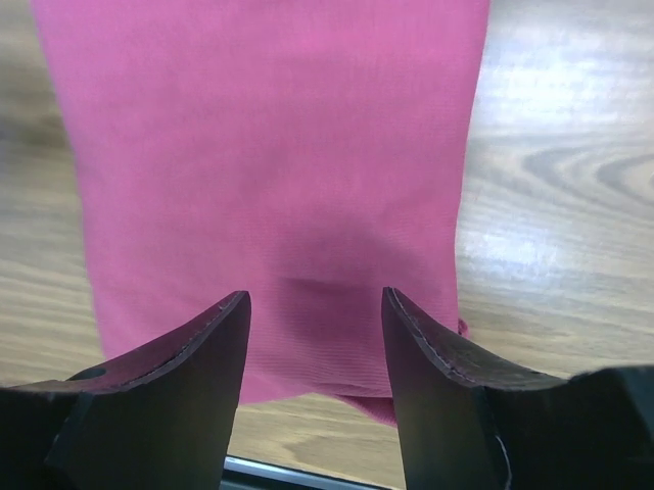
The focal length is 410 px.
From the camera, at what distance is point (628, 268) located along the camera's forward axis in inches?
6.87

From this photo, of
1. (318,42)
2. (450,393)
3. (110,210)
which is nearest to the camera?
(450,393)

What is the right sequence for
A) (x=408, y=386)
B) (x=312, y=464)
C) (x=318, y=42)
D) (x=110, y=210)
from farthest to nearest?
(x=312, y=464)
(x=110, y=210)
(x=318, y=42)
(x=408, y=386)

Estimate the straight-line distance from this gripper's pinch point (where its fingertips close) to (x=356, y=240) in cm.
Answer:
3.0

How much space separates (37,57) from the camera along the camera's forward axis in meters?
0.185

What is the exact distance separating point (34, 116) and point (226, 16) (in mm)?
117

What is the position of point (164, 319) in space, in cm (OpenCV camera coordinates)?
(-7.4, 3.2, 18.1)

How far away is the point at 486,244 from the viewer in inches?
7.10

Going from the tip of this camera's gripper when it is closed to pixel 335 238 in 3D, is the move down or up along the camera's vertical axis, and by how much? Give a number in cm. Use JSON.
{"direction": "up", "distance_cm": 2.3}

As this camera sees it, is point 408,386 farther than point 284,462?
No

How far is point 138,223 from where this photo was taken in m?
0.170

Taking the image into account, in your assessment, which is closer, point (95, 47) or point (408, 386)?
point (408, 386)

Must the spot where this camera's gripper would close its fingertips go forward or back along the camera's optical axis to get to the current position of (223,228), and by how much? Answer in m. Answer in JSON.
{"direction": "forward", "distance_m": 0.019}

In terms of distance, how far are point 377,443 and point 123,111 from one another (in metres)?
0.203

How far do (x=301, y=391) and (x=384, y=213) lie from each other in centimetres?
9.1

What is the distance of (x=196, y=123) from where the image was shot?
158 mm

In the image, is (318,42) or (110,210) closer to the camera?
(318,42)

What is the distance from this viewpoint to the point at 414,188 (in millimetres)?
156

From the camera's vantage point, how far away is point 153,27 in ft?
0.488

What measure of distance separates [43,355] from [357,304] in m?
0.196

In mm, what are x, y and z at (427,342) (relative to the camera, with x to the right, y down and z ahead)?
(23, 22, 93)

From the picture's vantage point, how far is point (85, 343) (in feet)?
0.750

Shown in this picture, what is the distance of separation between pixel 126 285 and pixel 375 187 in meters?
0.118

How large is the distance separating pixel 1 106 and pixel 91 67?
8.0 cm

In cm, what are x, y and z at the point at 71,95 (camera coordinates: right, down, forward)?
(-10.1, -6.0, 15.6)

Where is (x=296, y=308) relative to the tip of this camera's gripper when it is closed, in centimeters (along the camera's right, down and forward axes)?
(-0.9, 0.7, 2.5)

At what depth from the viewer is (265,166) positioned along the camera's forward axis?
0.160 m
